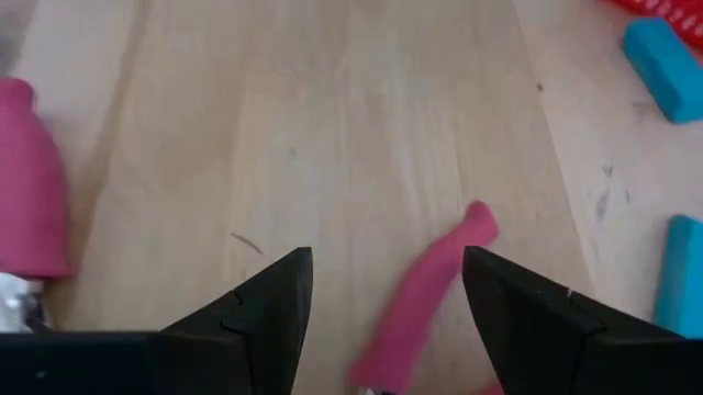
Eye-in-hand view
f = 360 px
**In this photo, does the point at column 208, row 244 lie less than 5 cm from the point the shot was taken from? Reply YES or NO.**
NO.

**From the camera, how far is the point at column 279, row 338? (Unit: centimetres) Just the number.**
7.4

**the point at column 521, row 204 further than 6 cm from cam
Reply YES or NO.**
YES.

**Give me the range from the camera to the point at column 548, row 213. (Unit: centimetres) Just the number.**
14.6

